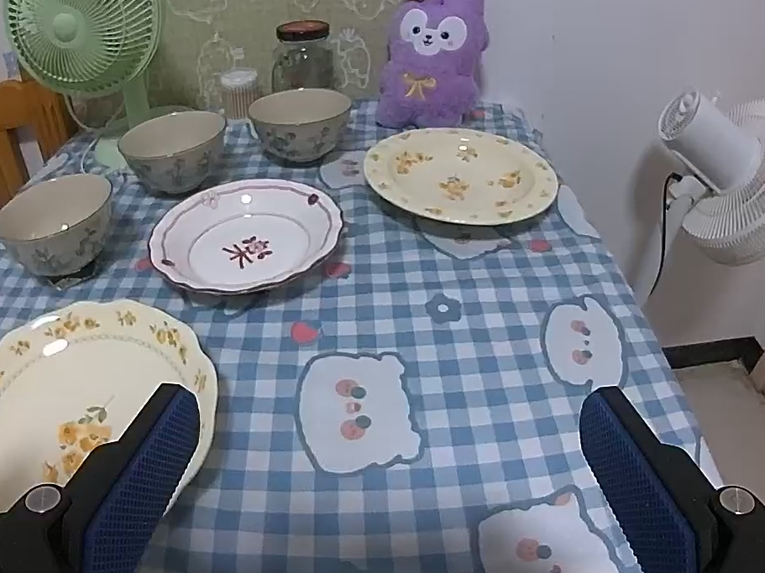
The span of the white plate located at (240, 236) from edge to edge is 17.3 cm.
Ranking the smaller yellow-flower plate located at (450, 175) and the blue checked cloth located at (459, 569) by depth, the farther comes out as the smaller yellow-flower plate.
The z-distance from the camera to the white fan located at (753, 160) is 62.8 cm.
